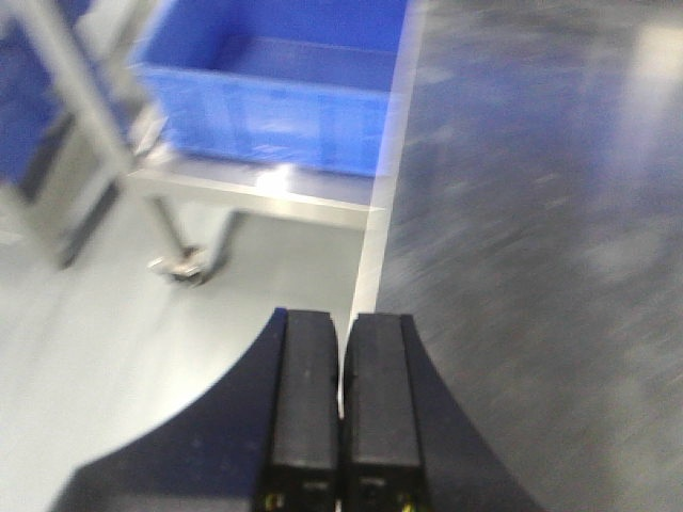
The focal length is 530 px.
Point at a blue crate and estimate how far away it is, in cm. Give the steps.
Pixel: (306, 72)
Edges: (132, 55), (390, 88)
Size in the image = sqrt((390 - 132)**2 + (88 - 55)**2) = 260 px
Physical size ~ 44.8 cm
Distance = focal length * physical size / size in the image = 530 * 44.8 / 260 = 91.3 cm
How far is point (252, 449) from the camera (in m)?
0.072
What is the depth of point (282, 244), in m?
1.283
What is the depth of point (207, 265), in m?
1.254
